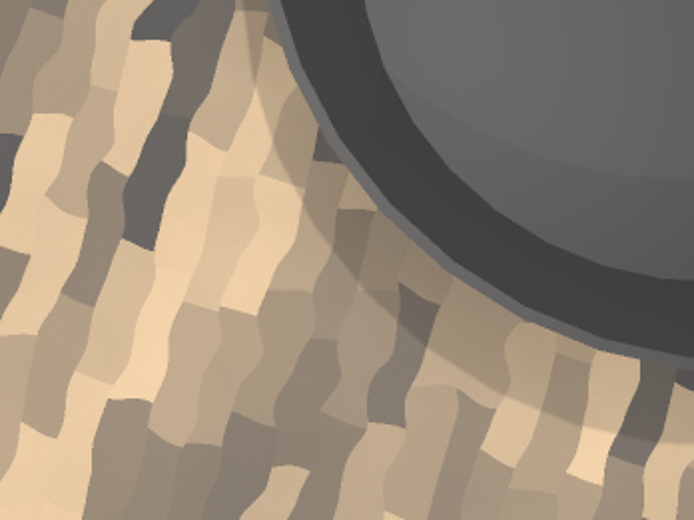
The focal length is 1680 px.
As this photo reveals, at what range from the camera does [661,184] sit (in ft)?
1.477

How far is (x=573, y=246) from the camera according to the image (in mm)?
447

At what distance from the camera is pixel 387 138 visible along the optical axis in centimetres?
43.1

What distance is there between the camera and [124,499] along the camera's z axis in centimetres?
44.1

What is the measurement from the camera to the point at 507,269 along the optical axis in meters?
0.418

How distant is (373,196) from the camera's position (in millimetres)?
407

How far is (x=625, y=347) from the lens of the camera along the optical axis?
0.403m
